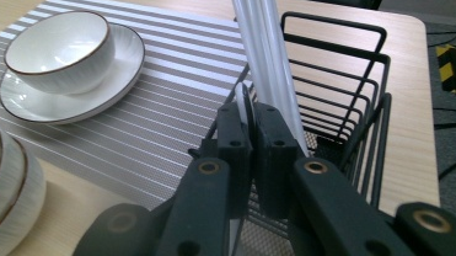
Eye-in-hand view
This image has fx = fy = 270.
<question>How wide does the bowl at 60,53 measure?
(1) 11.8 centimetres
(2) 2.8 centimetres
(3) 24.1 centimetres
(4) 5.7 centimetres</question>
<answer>(1) 11.8 centimetres</answer>
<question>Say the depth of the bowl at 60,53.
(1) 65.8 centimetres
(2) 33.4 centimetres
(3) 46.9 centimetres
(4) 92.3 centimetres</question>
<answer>(2) 33.4 centimetres</answer>
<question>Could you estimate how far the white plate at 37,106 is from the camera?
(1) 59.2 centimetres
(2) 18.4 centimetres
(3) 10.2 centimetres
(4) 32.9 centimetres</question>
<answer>(4) 32.9 centimetres</answer>
